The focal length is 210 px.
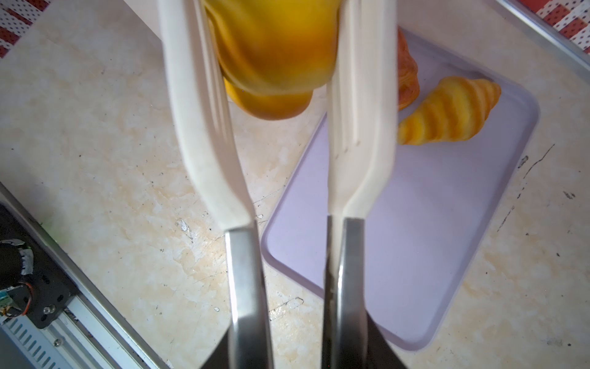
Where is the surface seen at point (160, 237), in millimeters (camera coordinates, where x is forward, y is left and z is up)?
(317, 213, -82)

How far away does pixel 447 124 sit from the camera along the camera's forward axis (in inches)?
10.42

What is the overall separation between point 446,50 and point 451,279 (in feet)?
1.018

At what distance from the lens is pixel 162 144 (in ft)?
1.069

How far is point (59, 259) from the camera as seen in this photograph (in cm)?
31.9

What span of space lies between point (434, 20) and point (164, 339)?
0.609m

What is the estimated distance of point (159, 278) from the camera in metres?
0.313

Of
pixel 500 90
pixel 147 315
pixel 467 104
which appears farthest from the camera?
pixel 147 315

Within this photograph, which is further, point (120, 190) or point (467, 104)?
point (120, 190)

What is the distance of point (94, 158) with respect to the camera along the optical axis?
1.082ft

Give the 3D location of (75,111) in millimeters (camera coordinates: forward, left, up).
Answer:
(336, 365, 104)

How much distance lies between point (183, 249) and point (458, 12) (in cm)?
53.9

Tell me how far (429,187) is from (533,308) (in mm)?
209

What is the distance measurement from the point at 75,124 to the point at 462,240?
617 mm

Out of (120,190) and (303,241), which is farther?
(120,190)

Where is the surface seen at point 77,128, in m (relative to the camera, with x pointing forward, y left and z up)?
(0.334, 0.359, 0.079)

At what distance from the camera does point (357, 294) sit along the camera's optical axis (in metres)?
0.065

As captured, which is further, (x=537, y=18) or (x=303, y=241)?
(x=537, y=18)

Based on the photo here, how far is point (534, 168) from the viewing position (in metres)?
0.296

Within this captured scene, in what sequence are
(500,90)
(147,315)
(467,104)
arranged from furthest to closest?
(147,315)
(500,90)
(467,104)

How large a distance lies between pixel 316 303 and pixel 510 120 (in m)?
0.374

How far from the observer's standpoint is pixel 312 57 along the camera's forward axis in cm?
7.0

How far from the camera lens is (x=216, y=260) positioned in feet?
1.019
